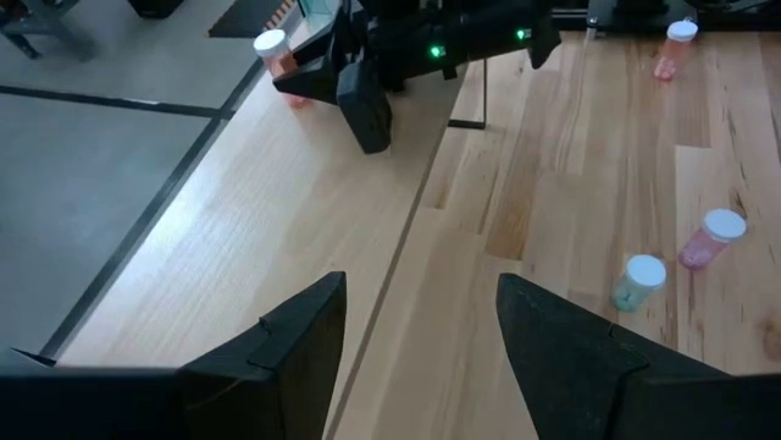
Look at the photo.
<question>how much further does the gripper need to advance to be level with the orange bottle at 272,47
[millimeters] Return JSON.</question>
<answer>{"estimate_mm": 252}</answer>
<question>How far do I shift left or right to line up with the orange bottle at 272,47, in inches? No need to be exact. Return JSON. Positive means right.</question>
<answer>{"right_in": -4}</answer>
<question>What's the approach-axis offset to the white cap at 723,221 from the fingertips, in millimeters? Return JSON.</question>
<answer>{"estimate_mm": 188}</answer>
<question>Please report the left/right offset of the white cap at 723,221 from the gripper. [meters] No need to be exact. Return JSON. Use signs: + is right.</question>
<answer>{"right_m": 0.24}</answer>
